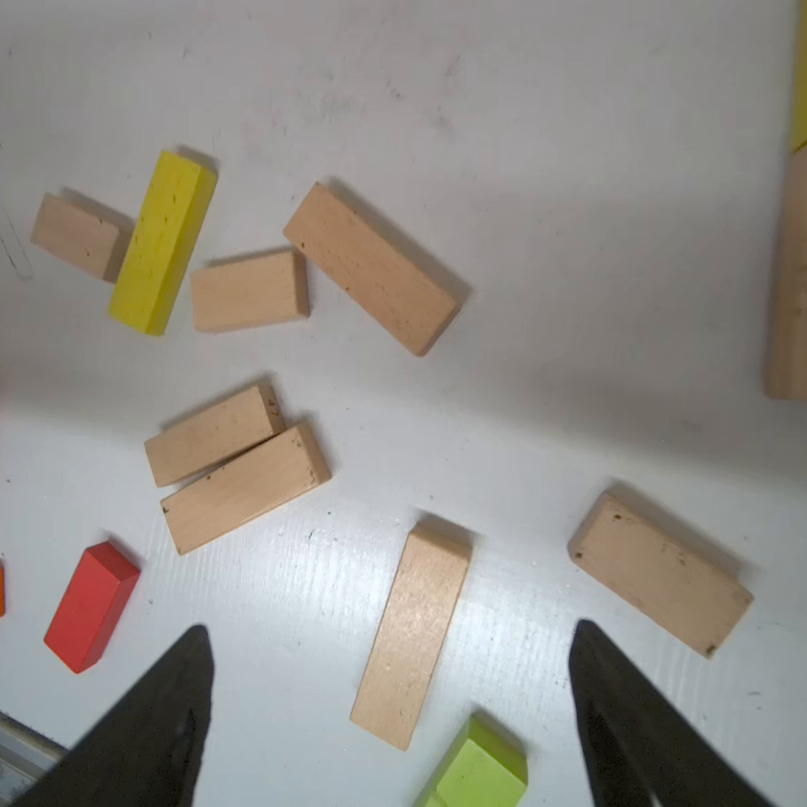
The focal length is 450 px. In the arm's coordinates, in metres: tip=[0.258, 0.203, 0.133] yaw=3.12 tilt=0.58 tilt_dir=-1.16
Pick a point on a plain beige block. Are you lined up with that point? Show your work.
Plain beige block: pixel (430, 573)
Going straight down, the gripper lands at: (446, 527)
Error right in the picture ~ -0.007 m
Error up in the picture ~ -0.017 m
Picture right, in the arm's axes = (cos(yaw), sin(yaw)) = (cos(3.12), sin(3.12)) = (-1.000, 0.022)
Picture up, in the arm's axes = (-sin(yaw), cos(yaw)) = (-0.022, -1.000)
Move = error right * picture right + error up * picture up = -0.007 * (-1.000, 0.022) + (-0.017) * (-0.022, -1.000) = (0.007, 0.017) m
Target = tip + move = (0.258, 0.203) + (0.007, 0.017) = (0.265, 0.220) m
Length of the move = sqrt(0.007**2 + 0.017**2) = 0.018 m
Lined up (within 0.02 m)? 0.018 < 0.02, so yes
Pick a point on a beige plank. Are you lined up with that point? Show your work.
Beige plank: pixel (393, 290)
Going straight down, the gripper lands at: (446, 527)
Error right in the picture ~ -0.022 m
Error up in the picture ~ 0.104 m
Picture right, in the arm's axes = (cos(yaw), sin(yaw)) = (cos(3.12), sin(3.12)) = (-1.000, 0.022)
Picture up, in the arm's axes = (-sin(yaw), cos(yaw)) = (-0.022, -1.000)
Move = error right * picture right + error up * picture up = -0.022 * (-1.000, 0.022) + 0.104 * (-0.022, -1.000) = (0.020, -0.104) m
Target = tip + move = (0.258, 0.203) + (0.020, -0.104) = (0.278, 0.099) m
Length of the move = sqrt(0.020**2 + (-0.104)**2) = 0.106 m
Lined up (within 0.02 m)? 0.106 >= 0.02, so no
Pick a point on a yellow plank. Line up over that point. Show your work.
Yellow plank: pixel (183, 183)
Going straight down, the gripper lands at: (446, 527)
Error right in the picture ~ -0.138 m
Error up in the picture ~ 0.165 m
Picture right, in the arm's axes = (cos(yaw), sin(yaw)) = (cos(3.12), sin(3.12)) = (-1.000, 0.022)
Picture up, in the arm's axes = (-sin(yaw), cos(yaw)) = (-0.022, -1.000)
Move = error right * picture right + error up * picture up = -0.138 * (-1.000, 0.022) + 0.165 * (-0.022, -1.000) = (0.134, -0.168) m
Target = tip + move = (0.258, 0.203) + (0.134, -0.168) = (0.392, 0.035) m
Length of the move = sqrt(0.134**2 + (-0.168)**2) = 0.215 m
Lined up to begin with (within 0.02 m)? 0.215 >= 0.02, so no
